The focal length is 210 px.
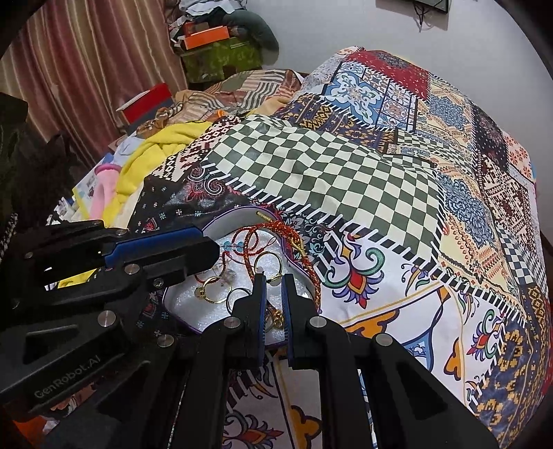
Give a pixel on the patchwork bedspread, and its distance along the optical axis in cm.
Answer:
(345, 172), 18.3 cm

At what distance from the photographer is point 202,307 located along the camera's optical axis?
0.129 m

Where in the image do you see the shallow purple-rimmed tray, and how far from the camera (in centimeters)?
[221,226], 15.4 centimeters

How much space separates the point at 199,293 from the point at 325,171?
15.0cm

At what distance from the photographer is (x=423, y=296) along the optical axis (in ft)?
0.379

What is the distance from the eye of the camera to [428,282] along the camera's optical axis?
0.392ft

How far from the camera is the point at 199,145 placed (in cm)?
27.0

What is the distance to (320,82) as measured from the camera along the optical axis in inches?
15.65

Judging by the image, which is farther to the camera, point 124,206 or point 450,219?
point 124,206

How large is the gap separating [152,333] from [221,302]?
0.067 meters

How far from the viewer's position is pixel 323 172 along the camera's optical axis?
189mm

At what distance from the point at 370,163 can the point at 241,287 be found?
16.6 centimetres

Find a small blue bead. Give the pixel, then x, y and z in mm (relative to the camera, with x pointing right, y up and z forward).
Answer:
(228, 247), at (-30, -14, 153)

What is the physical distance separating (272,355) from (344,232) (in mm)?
103

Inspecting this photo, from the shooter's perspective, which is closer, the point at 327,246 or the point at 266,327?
the point at 266,327

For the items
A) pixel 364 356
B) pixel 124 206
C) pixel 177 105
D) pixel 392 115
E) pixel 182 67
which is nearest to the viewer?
pixel 364 356

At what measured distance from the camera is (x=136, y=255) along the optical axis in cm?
8.3

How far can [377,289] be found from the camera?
129 millimetres

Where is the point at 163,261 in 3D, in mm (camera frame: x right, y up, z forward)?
(-47, -15, 87)

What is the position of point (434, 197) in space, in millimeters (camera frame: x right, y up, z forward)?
(160, 30, 159)
